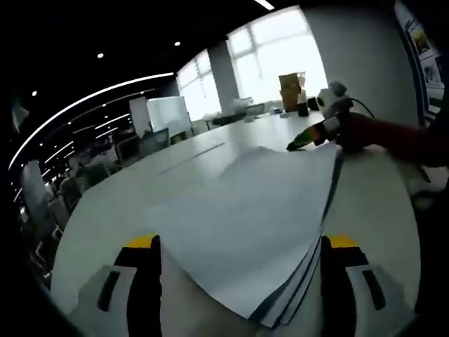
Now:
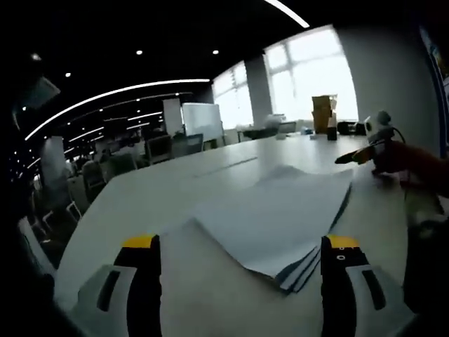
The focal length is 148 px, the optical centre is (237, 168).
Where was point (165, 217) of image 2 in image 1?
[126, 228]
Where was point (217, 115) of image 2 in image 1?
[183, 107]
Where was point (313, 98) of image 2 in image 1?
[281, 77]
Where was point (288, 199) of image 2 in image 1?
[262, 185]
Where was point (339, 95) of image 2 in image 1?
[308, 72]
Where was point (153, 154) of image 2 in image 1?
[124, 157]
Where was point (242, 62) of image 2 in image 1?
[205, 51]
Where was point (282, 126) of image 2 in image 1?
[250, 109]
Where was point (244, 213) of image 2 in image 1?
[209, 212]
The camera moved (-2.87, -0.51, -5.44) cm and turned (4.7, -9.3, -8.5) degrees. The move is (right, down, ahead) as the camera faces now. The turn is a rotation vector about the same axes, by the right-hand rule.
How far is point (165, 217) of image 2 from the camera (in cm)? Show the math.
In image 1: (126, 228)
Lens distortion: too large to triangulate
Estimated depth: about 26.5 cm
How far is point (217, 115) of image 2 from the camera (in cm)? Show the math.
In image 1: (183, 107)
Lens distortion: too large to triangulate
Estimated depth: about 246.4 cm
